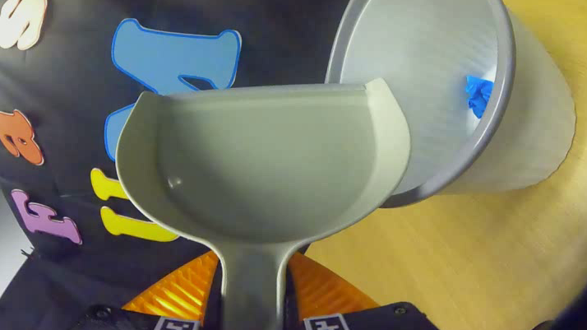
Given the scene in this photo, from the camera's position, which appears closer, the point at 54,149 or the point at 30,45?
the point at 30,45

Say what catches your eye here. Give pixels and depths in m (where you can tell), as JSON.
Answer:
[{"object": "garbage bin", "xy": [533, 122]}, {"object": "dustpan", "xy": [262, 163], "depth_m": 0.170}]

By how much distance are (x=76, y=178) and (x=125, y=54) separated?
32.7 centimetres

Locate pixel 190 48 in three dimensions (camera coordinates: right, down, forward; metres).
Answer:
(-0.166, -0.224, 0.395)

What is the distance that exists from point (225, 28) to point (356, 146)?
358 mm

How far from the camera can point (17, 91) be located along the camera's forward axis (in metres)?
0.310

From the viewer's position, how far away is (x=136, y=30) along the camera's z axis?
351 mm

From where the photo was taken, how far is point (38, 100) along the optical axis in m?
0.341

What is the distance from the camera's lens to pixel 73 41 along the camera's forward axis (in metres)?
0.318

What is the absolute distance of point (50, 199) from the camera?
0.445m

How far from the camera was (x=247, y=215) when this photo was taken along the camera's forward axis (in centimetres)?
15.8

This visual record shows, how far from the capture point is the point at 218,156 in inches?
6.73

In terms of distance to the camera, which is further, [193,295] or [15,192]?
[15,192]

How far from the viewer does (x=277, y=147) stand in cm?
17.3

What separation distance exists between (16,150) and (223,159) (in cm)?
60.3

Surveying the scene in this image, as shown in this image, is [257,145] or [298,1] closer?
[257,145]

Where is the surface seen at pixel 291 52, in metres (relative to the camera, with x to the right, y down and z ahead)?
(0.004, -0.224, 0.442)

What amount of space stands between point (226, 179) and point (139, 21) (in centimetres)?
39.8
